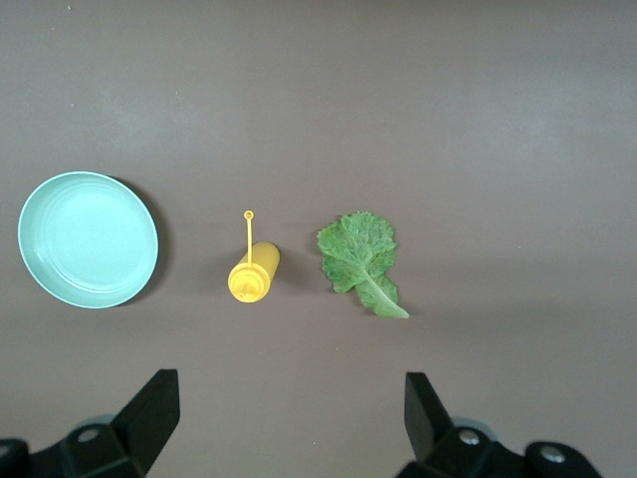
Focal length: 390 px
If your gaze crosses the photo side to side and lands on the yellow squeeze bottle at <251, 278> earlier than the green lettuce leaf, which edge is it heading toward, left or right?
right
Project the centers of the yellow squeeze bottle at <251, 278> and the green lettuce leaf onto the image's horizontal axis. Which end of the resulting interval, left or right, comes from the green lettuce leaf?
right
